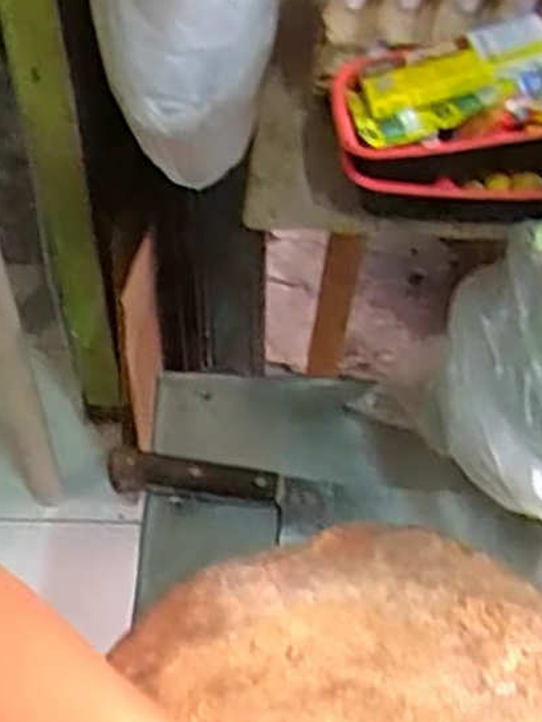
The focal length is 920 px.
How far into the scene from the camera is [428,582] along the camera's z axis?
596 mm

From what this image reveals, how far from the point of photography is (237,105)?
2.902ft

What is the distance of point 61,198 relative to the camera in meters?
1.224

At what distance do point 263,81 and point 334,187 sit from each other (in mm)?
121

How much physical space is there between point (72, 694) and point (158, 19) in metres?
0.620

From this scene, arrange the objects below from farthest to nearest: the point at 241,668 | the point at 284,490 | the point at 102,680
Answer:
the point at 284,490
the point at 241,668
the point at 102,680

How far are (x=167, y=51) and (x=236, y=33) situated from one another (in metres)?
0.064

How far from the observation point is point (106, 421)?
156.7 centimetres

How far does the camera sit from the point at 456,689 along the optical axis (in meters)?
0.553

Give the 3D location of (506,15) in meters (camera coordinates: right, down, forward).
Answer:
(0.192, -0.281, 0.802)

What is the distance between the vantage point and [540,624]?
0.585 metres

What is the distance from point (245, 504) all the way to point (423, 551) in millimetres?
174

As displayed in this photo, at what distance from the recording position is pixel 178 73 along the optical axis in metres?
0.858

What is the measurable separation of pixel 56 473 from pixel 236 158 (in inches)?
28.83

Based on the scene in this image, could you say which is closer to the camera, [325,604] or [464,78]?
[325,604]

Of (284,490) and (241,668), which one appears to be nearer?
(241,668)

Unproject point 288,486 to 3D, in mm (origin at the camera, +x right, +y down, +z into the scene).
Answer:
(13, 103, 737)

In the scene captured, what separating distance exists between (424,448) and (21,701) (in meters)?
0.482

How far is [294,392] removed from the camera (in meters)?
0.818

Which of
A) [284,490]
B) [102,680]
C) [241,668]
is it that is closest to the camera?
[102,680]

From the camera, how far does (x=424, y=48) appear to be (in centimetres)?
80.4

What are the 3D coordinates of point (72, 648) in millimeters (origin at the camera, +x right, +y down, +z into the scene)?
(-79, 115, 353)
